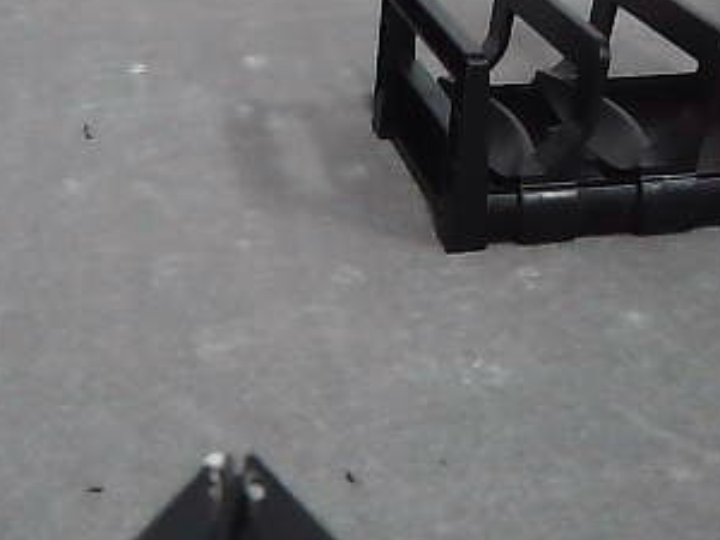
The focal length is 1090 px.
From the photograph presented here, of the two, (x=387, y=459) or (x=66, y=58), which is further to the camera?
(x=66, y=58)

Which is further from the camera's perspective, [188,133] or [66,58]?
[66,58]

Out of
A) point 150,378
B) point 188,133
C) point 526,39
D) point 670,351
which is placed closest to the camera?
point 150,378

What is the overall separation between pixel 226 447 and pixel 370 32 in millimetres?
372

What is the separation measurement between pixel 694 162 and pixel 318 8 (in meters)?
0.293

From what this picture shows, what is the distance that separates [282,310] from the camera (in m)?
0.388

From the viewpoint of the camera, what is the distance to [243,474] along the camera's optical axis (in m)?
0.126

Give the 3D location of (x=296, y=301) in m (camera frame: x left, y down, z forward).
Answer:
(0.023, 0.011, 0.393)

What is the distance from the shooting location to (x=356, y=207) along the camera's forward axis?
45.7cm

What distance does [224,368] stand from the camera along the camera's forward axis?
356 mm

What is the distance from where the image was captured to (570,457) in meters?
0.333

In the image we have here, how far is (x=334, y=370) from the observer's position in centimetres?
35.9

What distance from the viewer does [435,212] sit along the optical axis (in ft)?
1.468

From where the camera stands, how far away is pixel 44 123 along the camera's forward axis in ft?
1.675

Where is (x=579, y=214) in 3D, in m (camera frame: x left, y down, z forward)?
(-0.085, -0.022, 0.441)

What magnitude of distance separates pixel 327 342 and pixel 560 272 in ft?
0.333

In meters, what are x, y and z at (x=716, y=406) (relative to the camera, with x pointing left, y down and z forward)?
(-0.111, 0.043, 0.358)

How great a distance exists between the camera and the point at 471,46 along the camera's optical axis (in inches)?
16.13

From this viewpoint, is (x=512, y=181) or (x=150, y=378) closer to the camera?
(x=150, y=378)

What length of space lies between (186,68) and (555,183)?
23.3 centimetres

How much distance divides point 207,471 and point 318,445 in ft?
0.684

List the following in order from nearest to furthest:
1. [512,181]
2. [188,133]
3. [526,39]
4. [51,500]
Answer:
[51,500]
[512,181]
[188,133]
[526,39]

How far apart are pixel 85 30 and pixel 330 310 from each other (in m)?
0.319
